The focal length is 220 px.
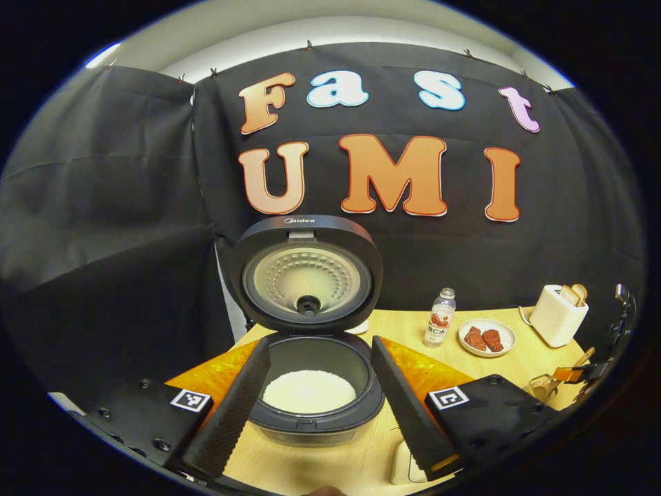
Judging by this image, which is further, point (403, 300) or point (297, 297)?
point (403, 300)

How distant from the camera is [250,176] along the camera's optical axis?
844 millimetres

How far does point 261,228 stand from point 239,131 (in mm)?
821

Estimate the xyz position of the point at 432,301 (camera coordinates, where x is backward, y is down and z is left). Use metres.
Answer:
(-0.734, 0.221, -0.382)

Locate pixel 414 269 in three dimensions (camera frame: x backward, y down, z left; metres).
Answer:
(-0.730, 0.082, -0.297)

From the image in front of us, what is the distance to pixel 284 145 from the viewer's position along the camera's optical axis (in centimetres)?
75.0

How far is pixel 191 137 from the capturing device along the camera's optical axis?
0.80 meters

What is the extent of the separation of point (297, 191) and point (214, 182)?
450mm

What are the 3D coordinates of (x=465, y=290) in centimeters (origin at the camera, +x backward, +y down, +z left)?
(-69.2, 17.2, -50.0)

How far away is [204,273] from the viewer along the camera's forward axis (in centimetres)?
93.0

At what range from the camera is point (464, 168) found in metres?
0.59

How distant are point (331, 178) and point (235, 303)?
909 millimetres

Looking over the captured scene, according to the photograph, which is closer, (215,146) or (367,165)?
(367,165)

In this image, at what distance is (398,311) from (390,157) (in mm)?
616

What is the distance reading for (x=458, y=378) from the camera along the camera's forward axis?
0.254 feet

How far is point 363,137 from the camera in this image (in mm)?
666

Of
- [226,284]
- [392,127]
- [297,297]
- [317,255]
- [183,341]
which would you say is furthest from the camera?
[226,284]

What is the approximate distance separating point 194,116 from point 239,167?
18.19 inches

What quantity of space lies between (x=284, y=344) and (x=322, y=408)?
0.17 meters

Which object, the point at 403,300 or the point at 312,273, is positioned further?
the point at 403,300

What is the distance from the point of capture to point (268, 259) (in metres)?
0.30

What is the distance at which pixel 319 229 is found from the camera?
26.1cm

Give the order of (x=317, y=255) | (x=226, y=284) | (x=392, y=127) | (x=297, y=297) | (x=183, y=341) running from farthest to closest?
(x=226, y=284) → (x=183, y=341) → (x=392, y=127) → (x=297, y=297) → (x=317, y=255)
